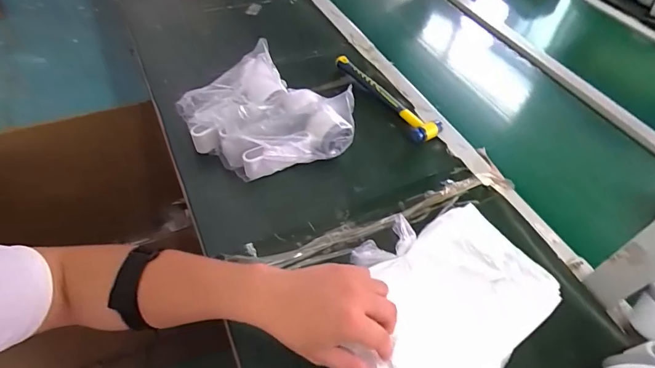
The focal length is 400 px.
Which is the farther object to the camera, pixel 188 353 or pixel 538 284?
pixel 188 353

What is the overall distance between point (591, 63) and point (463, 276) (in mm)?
1867

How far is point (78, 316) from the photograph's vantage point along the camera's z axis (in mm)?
379

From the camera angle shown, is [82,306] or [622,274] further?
[622,274]

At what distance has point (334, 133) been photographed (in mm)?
579

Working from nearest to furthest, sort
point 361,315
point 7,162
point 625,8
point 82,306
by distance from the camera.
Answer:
1. point 361,315
2. point 82,306
3. point 7,162
4. point 625,8

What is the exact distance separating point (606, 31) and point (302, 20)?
1.480 meters

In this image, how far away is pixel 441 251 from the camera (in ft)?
1.472

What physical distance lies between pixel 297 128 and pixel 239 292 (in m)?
0.286

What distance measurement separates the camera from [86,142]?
0.867 m

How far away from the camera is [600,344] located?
1.408 feet

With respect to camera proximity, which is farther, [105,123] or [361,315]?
[105,123]

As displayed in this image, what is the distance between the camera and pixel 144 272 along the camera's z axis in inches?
14.19

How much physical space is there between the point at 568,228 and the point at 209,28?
97.0 centimetres

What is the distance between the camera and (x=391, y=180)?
594 millimetres

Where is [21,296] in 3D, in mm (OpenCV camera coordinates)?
(-252, 93, 327)

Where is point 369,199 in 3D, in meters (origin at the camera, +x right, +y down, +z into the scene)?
(0.059, 0.022, 0.565)

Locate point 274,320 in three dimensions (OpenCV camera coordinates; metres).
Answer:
(-0.046, 0.118, 0.343)

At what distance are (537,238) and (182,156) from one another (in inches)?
20.08

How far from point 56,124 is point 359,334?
81.7cm

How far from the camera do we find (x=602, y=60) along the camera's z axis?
5.863ft

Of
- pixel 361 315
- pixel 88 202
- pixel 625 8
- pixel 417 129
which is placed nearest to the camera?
pixel 361 315

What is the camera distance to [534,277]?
43.7 cm
